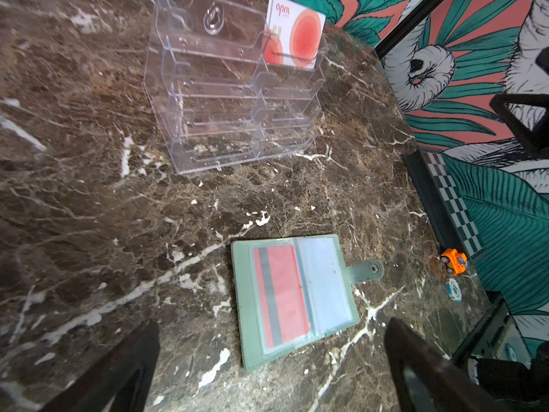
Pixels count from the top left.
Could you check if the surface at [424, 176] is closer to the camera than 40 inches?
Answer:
yes
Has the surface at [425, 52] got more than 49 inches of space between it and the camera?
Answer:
no
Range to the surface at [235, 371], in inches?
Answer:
7.9
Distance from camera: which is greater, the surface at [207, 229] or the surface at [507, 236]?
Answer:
surface at [507, 236]
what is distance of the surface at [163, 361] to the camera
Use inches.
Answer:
6.8
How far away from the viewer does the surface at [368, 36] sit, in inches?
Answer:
27.7
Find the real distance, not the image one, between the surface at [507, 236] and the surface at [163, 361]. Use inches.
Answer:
29.8
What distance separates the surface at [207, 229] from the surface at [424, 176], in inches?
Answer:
19.4
